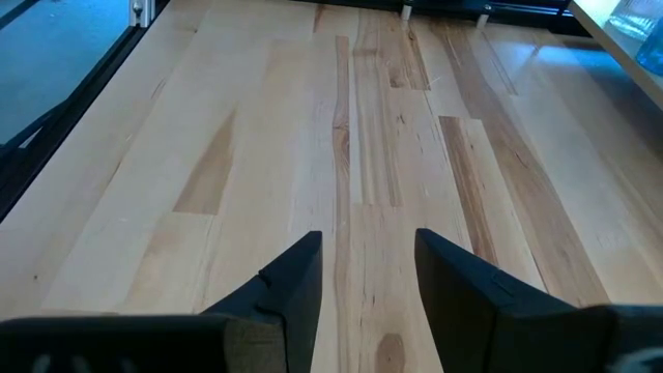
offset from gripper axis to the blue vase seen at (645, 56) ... Right 30.5 centimetres, then up 6.1 centimetres
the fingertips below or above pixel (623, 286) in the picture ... Above
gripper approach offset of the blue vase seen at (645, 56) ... 27.3 centimetres
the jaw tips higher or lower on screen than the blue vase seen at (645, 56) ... Lower
